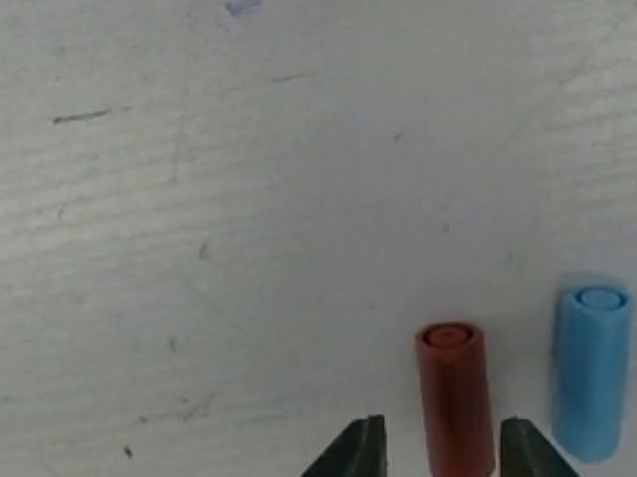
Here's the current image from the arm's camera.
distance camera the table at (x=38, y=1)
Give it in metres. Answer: That's 0.150 m.
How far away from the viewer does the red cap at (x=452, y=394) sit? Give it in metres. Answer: Approximately 0.159 m.
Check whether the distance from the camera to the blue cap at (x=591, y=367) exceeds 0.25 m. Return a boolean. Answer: false
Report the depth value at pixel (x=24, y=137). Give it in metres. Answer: It's 0.159 m away.
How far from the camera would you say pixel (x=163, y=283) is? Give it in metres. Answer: Somewhere near 0.166 m.
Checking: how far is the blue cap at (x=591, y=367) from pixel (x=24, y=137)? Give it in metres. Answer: They're about 0.103 m apart.
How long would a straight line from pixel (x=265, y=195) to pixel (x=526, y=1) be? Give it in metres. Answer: Roughly 0.053 m in a straight line.
